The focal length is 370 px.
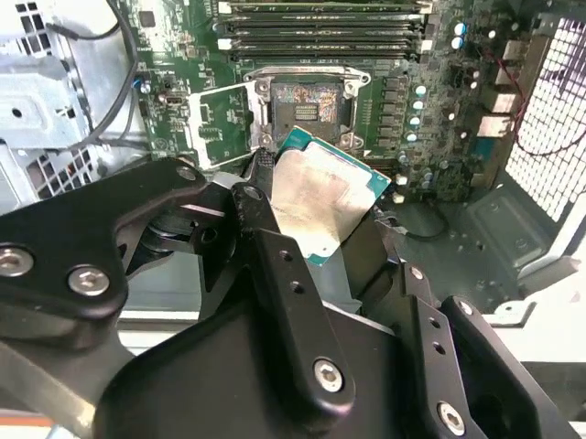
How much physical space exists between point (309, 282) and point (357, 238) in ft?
0.226

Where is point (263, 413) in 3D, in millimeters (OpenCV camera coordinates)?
(-5, 32, 58)

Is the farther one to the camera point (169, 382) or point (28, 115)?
point (28, 115)

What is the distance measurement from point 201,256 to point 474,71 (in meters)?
0.269

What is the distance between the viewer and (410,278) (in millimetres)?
113

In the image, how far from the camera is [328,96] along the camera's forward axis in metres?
0.299

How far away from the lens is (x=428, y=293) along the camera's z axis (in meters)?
0.110

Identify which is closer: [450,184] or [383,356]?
[383,356]

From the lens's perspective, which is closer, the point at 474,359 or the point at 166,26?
the point at 474,359

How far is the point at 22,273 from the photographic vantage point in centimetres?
5.5

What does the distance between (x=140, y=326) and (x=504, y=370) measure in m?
0.224

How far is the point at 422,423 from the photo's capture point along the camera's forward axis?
63mm

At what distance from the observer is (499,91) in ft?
0.898

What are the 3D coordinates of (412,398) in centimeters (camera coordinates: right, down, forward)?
(2.4, 3.5, 7.0)

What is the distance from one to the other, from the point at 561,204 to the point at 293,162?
20.0 centimetres

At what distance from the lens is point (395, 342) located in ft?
0.292

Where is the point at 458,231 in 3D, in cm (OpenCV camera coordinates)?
(14.6, 1.2, 31.7)

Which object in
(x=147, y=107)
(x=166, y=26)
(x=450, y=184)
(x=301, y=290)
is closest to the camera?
(x=301, y=290)

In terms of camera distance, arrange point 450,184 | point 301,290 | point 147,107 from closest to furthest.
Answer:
point 301,290 → point 147,107 → point 450,184

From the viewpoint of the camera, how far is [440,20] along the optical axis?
268 mm

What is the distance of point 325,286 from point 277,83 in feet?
0.543

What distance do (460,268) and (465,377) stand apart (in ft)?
0.677

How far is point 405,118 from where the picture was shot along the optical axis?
1.022ft
